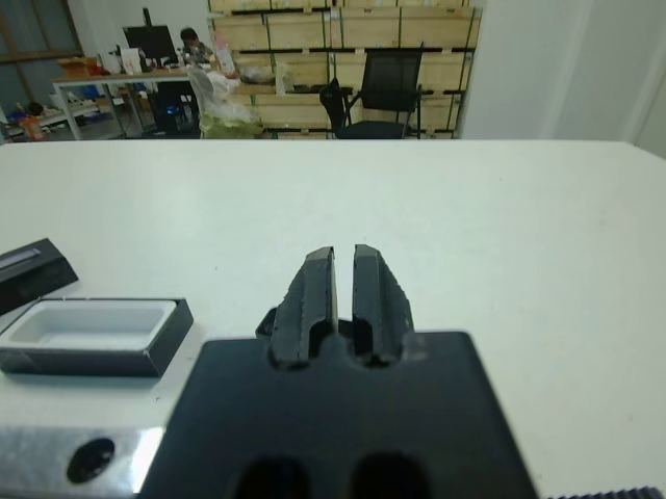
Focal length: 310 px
**Need depth of the box seen at [95, 333] from the camera. (in m) Leave out the unit.**
0.215

**What's the camera's distance to the lid seen at [26, 270] in m? Leave out the unit.**
0.242

**camera-to-spot at pixel [321, 128] minus camera-to-spot at pixel [210, 173] in m? Leave out the unit.**
2.000

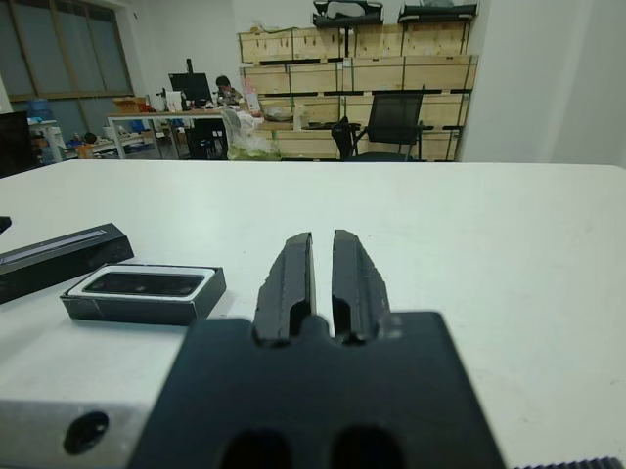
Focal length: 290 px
**Need depth of the box seen at [148, 293] from the camera. (in m) Leave out the unit.**
0.216

**What's the camera's distance to the spot at pixel [220, 134] in m? Leave out the unit.**
3.287

**camera-to-spot at pixel [538, 79] minus camera-to-spot at pixel [81, 194] in m? Leave out the unit.**
1.345

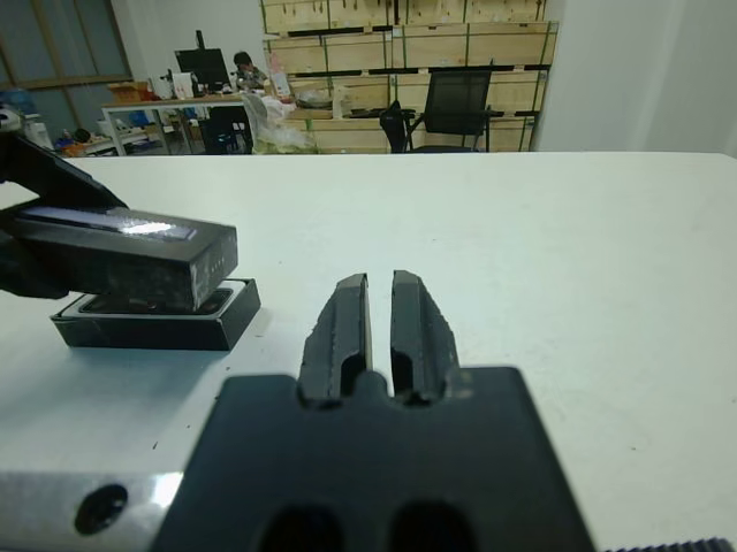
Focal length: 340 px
**Need depth of the box seen at [156, 326] from the camera. (in m) Leave out the unit.**
0.199

**What's the camera's distance to the spot at pixel [179, 288] in m? Leave out the unit.**
0.162

**camera-to-spot at pixel [33, 77] minus camera-to-spot at pixel [622, 488] in m? Leave out the unit.**
3.015

